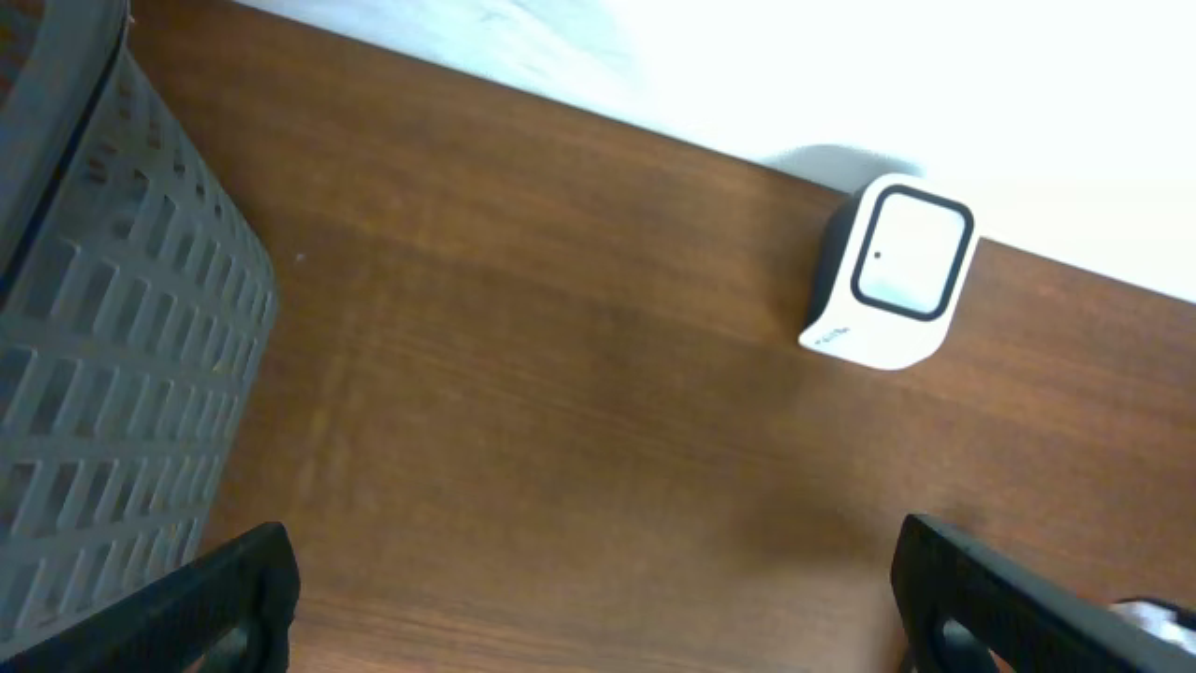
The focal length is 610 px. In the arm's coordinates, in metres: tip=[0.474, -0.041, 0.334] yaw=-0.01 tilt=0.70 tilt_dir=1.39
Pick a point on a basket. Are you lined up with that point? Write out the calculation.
Basket: pixel (139, 300)
Going straight down, the gripper lands at: (526, 496)
Error right in the picture ≈ -0.171 m
Error up in the picture ≈ 0.083 m
Picture right, in the arm's axes = (cos(yaw), sin(yaw)) = (cos(-0.01), sin(-0.01)) = (1.000, -0.010)
Picture up, in the arm's axes = (-sin(yaw), cos(yaw)) = (0.010, 1.000)
Move = error right × picture right + error up × picture up = -0.171 × (1.000, -0.010) + 0.083 × (0.010, 1.000) = (-0.170, 0.085) m
Goal = tip + move = (0.474, -0.041) + (-0.170, 0.085) = (0.304, 0.044) m
Length of the move = √((-0.170)² + 0.085²) = 0.190 m
Lined up (within 0.02 m)? 0.190 ≥ 0.02, so no
